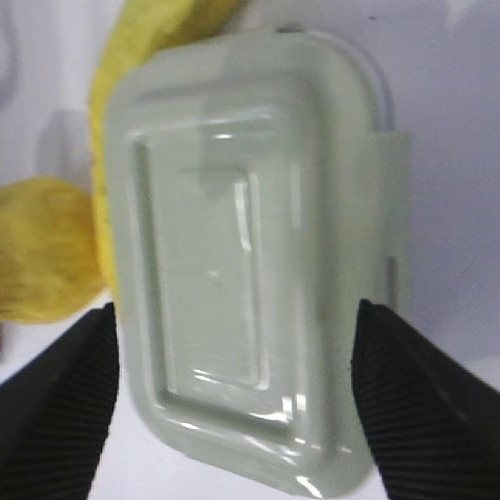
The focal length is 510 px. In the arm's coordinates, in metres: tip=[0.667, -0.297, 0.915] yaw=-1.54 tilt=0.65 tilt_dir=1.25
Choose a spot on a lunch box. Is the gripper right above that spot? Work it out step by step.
Lunch box: at (251, 271)
Spot straight below the gripper: (307, 292)
Offset right in the picture ≈ -0.020 m
Offset up in the picture ≈ 0.004 m
Picture right, in the arm's axes = (cos(yaw), sin(yaw)) = (cos(-1.54), sin(-1.54)) = (0.031, -1.000)
Picture up, in the arm's axes = (-sin(yaw), cos(yaw)) = (1.000, 0.031)
Move = offset right × picture right + offset up × picture up = -0.020 × (0.031, -1.000) + 0.004 × (1.000, 0.031) = (0.003, 0.020) m
Target = tip + move = (0.667, -0.297) + (0.003, 0.020) = (0.670, -0.277) m
Distance to move = √(0.003² + 0.020²) = 0.02022 m
Lined up (within 0.02 m)? 0.02022 ≥ 0.02, so no
